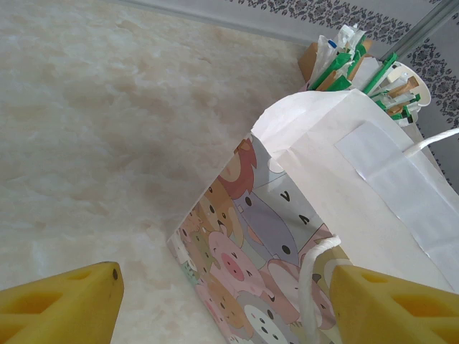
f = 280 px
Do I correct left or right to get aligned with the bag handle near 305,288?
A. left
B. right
B
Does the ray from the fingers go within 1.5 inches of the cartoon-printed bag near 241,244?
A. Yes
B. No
B
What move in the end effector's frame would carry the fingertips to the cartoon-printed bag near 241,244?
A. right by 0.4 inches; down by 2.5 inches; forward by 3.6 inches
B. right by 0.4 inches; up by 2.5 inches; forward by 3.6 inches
A
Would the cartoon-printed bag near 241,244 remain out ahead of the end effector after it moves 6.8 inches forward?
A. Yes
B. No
B
